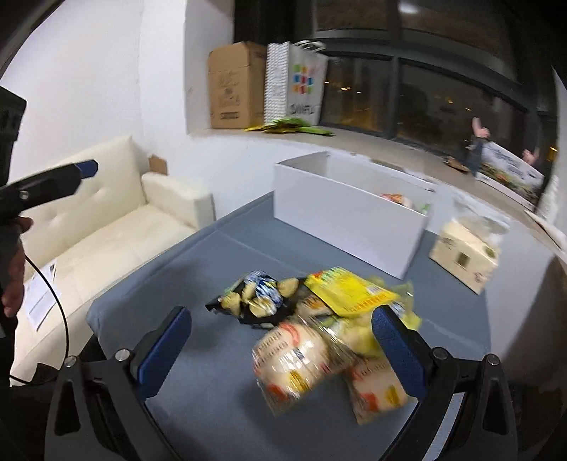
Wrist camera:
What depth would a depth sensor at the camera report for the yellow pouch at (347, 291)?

24.0 centimetres.

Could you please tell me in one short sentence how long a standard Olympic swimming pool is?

A standard Olympic swimming pool is 50 metres long.

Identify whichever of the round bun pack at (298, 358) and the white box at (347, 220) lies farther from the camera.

The white box.

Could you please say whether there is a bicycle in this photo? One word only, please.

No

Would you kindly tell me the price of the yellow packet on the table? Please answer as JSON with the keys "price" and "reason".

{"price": null, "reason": "The price cannot be told from the photo."}

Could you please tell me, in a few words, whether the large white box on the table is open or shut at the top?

Open at the top

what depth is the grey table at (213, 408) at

16.4 centimetres.

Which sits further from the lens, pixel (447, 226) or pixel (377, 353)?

Pixel (447, 226).

